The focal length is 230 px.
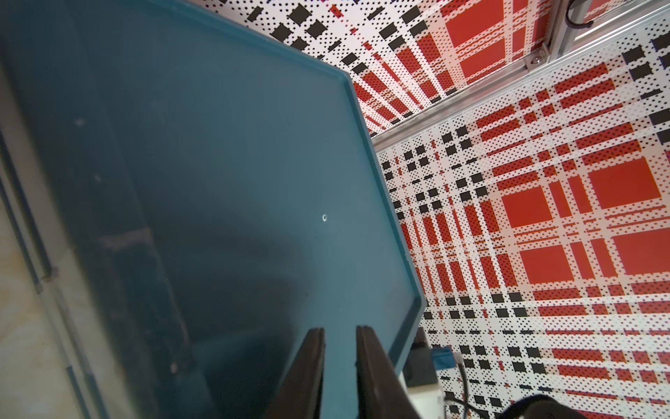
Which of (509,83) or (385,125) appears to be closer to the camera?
(509,83)

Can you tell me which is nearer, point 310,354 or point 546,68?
point 310,354

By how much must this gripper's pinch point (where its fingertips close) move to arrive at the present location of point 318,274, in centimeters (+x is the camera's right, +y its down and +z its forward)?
(-0.9, -1.9, 2.2)

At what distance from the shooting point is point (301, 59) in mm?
161

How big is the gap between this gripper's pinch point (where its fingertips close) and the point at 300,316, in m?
0.018

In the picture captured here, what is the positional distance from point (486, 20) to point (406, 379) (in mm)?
457

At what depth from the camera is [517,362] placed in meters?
0.508

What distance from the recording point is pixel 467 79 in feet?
1.586

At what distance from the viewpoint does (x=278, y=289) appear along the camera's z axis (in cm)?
9.7

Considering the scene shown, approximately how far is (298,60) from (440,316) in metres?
0.633

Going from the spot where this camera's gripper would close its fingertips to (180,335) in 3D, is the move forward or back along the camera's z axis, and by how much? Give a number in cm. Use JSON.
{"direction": "back", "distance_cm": 2.7}

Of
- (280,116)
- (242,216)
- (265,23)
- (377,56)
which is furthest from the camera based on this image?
(377,56)

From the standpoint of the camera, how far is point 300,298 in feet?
0.343

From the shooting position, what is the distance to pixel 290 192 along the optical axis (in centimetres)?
12.0

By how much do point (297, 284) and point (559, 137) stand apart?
0.597m

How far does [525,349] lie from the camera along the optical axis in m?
0.499

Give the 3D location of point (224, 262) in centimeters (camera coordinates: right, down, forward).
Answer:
(-4.0, 1.9, 8.4)

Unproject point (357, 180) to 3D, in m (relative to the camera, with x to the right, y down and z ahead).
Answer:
(0.016, -0.018, 0.176)

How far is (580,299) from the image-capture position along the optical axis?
44.7 centimetres

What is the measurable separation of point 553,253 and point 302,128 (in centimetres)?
57.5

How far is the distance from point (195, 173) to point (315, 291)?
0.230ft

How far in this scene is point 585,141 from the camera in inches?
17.24

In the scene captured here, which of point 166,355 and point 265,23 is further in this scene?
point 265,23

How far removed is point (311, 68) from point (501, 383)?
70.4cm

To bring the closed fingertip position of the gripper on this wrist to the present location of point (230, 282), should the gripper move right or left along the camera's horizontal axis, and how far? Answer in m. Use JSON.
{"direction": "left", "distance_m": 0.038}

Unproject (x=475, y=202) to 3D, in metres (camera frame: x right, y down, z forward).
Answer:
(0.325, -0.010, 0.545)

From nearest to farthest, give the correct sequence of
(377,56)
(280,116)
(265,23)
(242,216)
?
(242,216)
(280,116)
(265,23)
(377,56)
